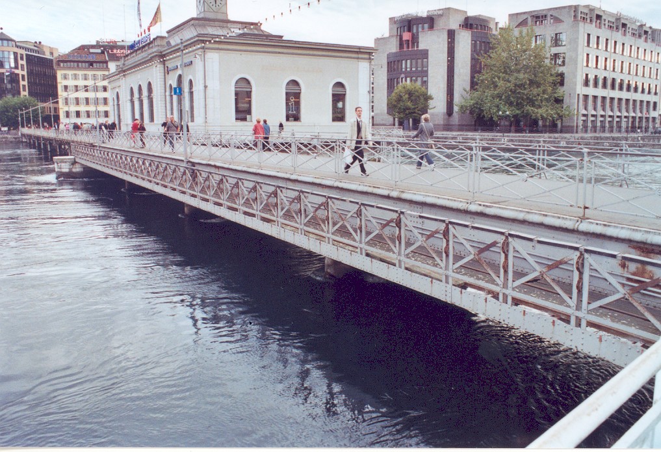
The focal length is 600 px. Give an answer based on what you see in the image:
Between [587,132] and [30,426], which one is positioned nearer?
[30,426]

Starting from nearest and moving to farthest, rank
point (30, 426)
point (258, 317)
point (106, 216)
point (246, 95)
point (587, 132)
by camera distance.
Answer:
point (30, 426) → point (258, 317) → point (106, 216) → point (246, 95) → point (587, 132)

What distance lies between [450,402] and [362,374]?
1.59 metres

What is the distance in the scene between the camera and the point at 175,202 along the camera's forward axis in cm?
2911

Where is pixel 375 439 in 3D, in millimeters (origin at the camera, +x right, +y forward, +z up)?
(587, 7785, -2789)

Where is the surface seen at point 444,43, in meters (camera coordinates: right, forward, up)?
(15.37, 79.94, 24.54)

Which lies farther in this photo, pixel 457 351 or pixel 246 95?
pixel 246 95

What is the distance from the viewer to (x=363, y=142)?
16203 mm

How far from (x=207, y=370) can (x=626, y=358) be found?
6216 millimetres

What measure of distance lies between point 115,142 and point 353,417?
30.8 metres

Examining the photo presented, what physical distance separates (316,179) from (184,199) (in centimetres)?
788

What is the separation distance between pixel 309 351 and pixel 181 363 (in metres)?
2.21

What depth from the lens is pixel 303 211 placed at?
13562 mm

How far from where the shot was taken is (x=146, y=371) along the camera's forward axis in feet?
31.9

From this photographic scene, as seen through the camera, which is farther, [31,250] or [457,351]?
[31,250]

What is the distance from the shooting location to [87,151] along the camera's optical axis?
3969cm

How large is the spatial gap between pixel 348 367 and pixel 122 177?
76.0 ft

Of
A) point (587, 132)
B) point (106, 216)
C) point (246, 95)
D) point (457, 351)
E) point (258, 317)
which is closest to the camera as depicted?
point (457, 351)

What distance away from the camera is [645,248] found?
784 cm

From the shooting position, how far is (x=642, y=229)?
7.83m

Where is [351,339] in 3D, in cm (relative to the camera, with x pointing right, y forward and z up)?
(39, 1125, -214)

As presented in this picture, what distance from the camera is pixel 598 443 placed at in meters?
7.64

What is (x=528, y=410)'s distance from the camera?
8.55 m
